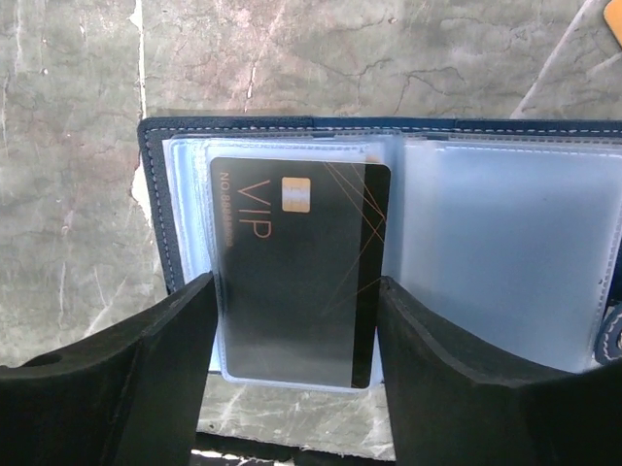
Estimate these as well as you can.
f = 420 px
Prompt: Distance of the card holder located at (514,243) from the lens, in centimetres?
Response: 12.6 centimetres

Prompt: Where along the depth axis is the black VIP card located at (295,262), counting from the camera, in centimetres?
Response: 14.0 centimetres

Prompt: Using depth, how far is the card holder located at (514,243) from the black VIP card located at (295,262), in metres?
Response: 0.068 metres

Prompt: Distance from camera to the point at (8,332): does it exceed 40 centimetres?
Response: No

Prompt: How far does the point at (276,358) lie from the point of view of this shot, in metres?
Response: 0.156 metres

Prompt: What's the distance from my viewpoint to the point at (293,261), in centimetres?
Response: 14.0 centimetres

